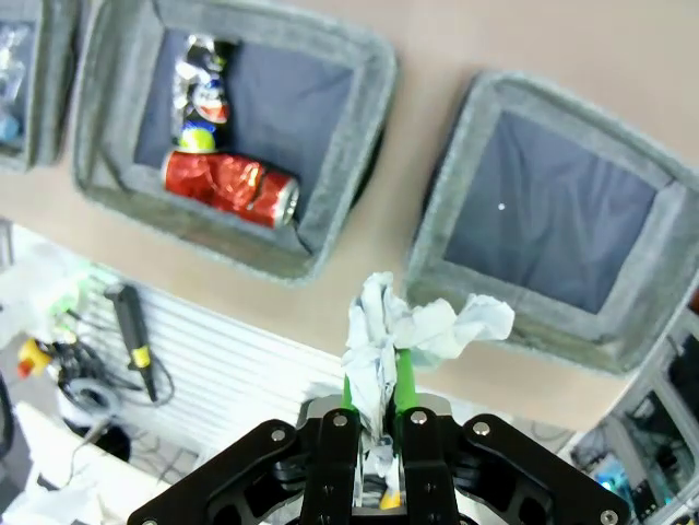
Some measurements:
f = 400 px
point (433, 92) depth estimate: 339 millimeters
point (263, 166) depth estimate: 359 millimeters
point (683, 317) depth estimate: 1159 millimeters
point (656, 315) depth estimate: 335 millimeters
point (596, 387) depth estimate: 453 millimeters
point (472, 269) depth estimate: 400 millimeters
